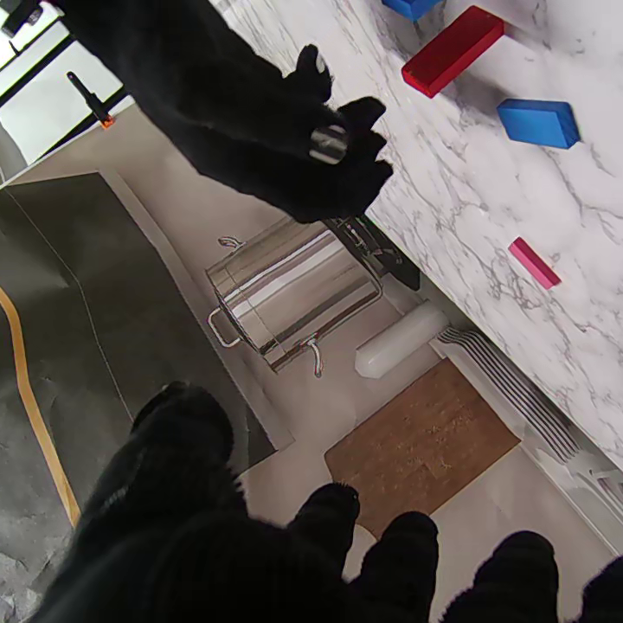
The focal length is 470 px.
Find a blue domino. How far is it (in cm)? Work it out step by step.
Location: (538, 122)
Edge pixels: (537, 144), (539, 101)
Size in the image = sqrt((539 - 537)^2 + (144 - 101)^2) = 43 px
Real size ≈ 2.0 cm
Depth = focal length * real size / size in the image = 470 * 2.0 / 43 = 21.9 cm
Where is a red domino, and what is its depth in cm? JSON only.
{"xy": [473, 31], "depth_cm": 20.3}
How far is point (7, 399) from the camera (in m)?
0.818
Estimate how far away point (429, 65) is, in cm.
20.5
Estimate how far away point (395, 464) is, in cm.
68.2
